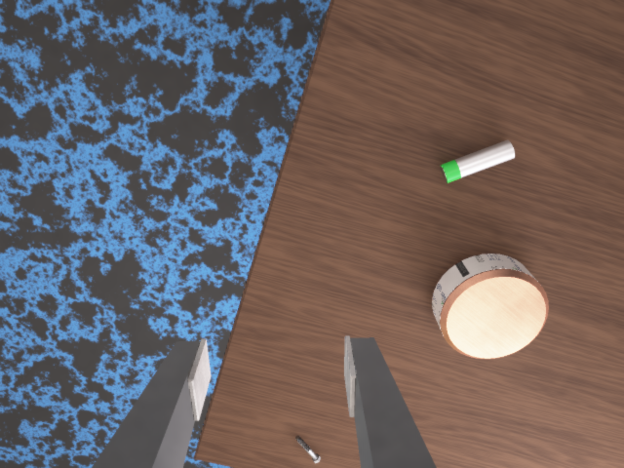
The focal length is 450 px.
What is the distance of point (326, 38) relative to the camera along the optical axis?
0.30 m

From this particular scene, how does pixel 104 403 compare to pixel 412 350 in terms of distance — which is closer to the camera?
pixel 412 350

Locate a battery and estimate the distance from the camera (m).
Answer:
[478, 161], 0.321 m

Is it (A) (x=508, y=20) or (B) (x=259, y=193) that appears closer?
(A) (x=508, y=20)

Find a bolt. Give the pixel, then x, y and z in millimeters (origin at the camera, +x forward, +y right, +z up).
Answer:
(308,449), at (453, -3, -218)

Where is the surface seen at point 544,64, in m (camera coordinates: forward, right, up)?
(0.307, 0.159, 0.116)

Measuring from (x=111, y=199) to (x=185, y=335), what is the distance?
388mm

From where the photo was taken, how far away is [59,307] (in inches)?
43.55

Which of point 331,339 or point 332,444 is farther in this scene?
point 332,444

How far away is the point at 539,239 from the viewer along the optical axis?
14.25 inches

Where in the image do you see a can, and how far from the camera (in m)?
[489,306], 0.347 m

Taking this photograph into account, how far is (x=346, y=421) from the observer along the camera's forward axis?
1.459 feet

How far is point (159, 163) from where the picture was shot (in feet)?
3.13

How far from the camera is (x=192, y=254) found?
1.05 m

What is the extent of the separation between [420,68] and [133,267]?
0.92 metres

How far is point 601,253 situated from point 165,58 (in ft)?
2.64

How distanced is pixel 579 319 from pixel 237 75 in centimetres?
73.0

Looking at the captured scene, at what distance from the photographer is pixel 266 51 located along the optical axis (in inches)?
34.00

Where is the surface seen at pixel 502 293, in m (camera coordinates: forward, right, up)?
(0.342, 0.145, -0.046)

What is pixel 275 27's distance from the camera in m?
0.85
